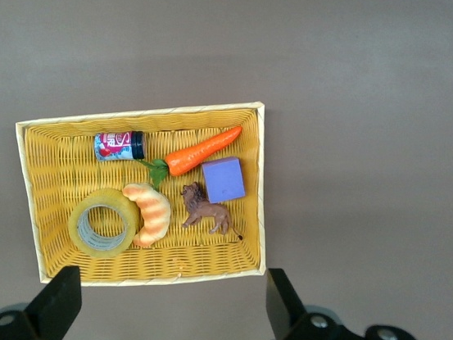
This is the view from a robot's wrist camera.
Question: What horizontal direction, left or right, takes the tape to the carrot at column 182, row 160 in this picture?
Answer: right

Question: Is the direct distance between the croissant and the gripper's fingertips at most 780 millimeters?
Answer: yes

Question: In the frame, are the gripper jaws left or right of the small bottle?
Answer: right

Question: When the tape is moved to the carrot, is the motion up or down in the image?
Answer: up

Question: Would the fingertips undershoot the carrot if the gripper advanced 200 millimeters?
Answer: yes

